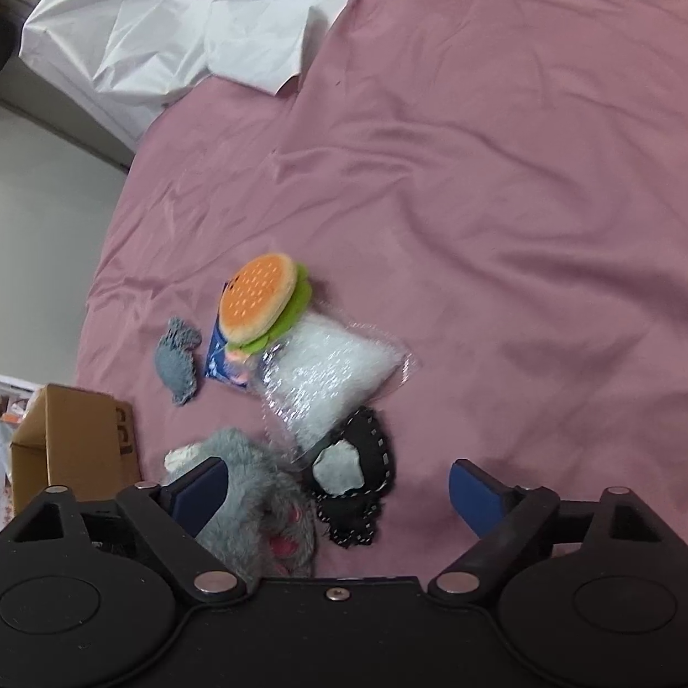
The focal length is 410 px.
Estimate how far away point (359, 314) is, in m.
0.232
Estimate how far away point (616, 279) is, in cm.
15.0
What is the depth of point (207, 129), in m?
0.427
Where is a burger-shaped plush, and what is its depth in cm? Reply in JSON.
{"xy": [263, 300], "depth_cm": 22.0}
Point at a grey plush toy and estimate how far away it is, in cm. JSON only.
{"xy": [174, 362], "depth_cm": 31.4}
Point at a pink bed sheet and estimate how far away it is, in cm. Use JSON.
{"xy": [534, 190], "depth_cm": 18.4}
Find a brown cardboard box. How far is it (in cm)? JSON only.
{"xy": [76, 440], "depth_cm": 30.7}
